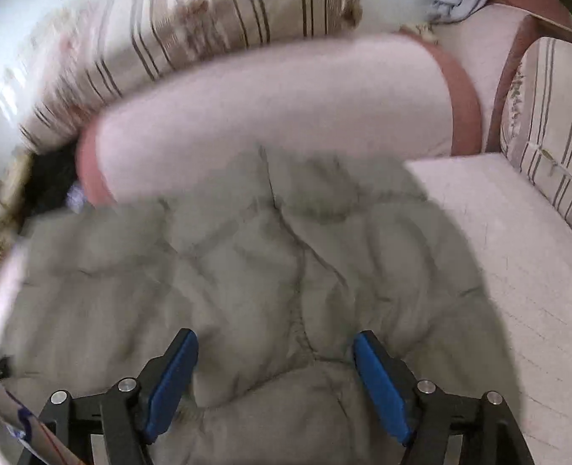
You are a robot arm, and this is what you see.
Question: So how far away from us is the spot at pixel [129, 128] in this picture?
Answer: 36.0 centimetres.

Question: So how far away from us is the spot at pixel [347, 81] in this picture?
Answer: 34.5 centimetres.

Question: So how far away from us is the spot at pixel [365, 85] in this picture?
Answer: 34.6 centimetres.

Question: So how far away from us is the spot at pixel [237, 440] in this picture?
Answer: 8.2 centimetres.

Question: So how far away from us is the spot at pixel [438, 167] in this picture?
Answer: 37.9 centimetres.

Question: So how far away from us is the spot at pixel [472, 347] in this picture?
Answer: 9.7 centimetres.

